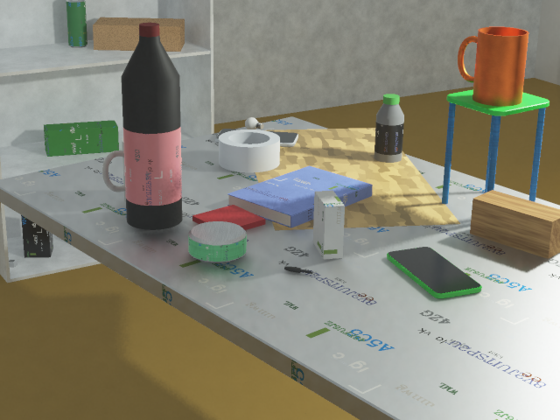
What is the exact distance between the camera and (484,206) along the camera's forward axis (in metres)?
1.59

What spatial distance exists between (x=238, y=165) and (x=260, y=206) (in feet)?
0.74

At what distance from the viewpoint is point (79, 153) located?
9.695ft

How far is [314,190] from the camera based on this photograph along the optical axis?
1.73 metres

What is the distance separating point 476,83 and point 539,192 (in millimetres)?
2060

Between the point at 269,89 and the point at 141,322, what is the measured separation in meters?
1.98

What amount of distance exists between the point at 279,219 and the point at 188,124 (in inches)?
61.24

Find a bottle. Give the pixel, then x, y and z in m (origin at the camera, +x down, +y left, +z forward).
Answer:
(389, 130), at (-0.146, -0.203, 1.920)

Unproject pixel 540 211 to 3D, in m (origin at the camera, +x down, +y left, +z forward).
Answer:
(0.002, -0.388, 1.549)

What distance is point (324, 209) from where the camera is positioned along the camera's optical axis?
149.1cm

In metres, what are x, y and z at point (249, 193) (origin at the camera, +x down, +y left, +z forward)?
(-0.027, 0.050, 1.709)

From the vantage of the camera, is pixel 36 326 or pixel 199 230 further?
pixel 36 326

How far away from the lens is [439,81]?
489.2 cm

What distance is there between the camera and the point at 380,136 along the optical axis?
1.93 metres

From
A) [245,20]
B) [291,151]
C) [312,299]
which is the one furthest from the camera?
[245,20]

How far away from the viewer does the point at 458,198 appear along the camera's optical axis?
1768 millimetres

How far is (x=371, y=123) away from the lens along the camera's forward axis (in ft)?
14.34

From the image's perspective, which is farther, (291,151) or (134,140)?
(291,151)
